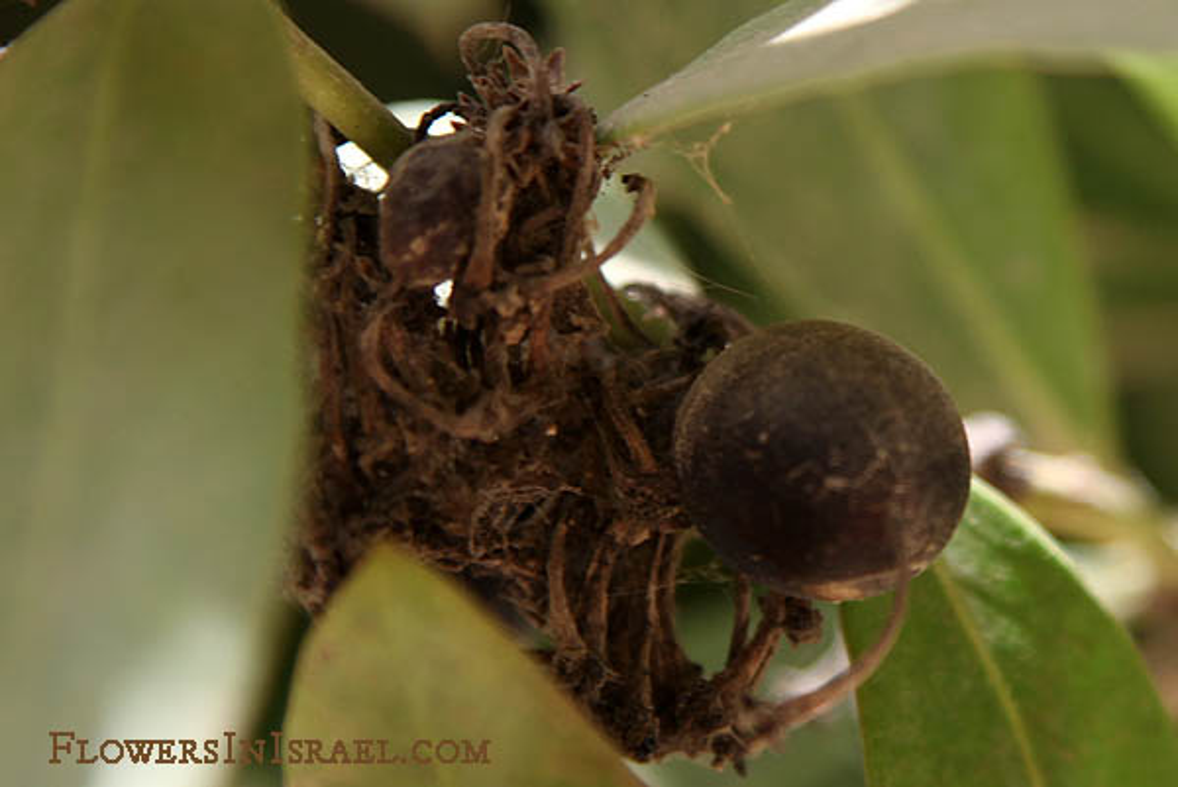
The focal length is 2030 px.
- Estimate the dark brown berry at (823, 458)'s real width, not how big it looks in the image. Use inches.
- 0.5 in
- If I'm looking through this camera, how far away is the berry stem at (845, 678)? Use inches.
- 3.4 in
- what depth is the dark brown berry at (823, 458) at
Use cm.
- 8.0 cm
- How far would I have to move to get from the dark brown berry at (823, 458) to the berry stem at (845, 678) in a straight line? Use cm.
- 1.2 cm
